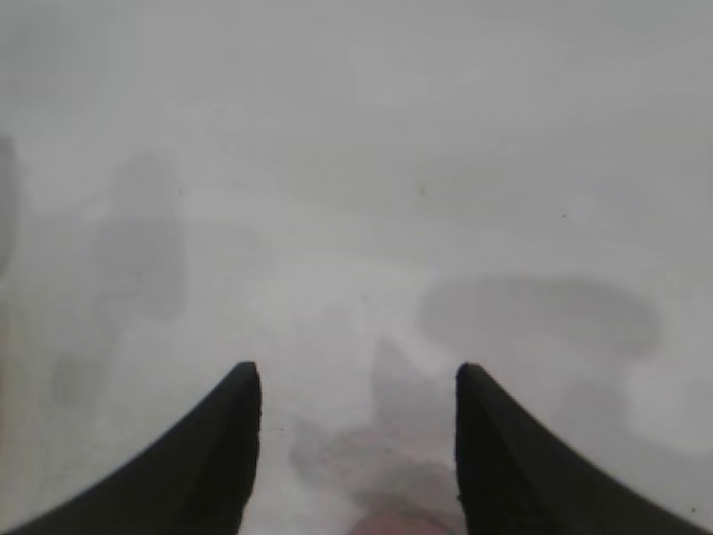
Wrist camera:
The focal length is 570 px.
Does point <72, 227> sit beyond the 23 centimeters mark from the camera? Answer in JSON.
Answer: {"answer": true}
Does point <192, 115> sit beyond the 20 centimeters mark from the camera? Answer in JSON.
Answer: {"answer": true}
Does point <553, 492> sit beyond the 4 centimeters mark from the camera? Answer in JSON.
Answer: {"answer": true}
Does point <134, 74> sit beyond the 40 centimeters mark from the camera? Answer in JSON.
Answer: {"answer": false}
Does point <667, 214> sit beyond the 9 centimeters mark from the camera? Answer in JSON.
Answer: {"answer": true}
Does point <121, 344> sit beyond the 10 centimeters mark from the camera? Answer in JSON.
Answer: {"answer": true}
